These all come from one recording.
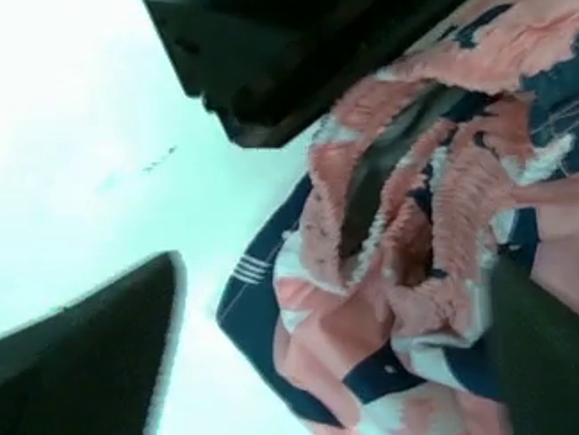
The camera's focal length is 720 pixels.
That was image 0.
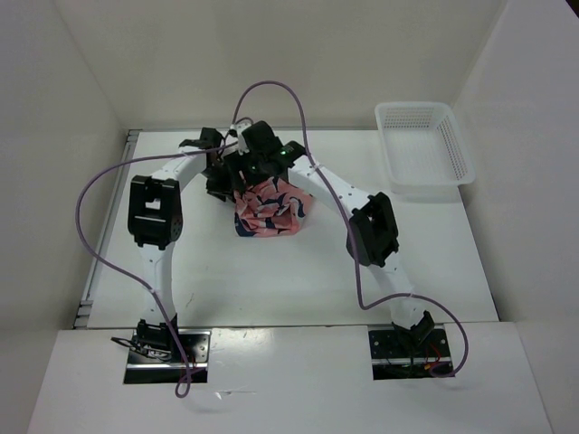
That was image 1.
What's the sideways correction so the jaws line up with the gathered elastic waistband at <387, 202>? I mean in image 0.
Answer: Right 1.5 cm
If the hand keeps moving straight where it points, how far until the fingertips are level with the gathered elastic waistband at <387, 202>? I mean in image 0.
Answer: 7.2 cm
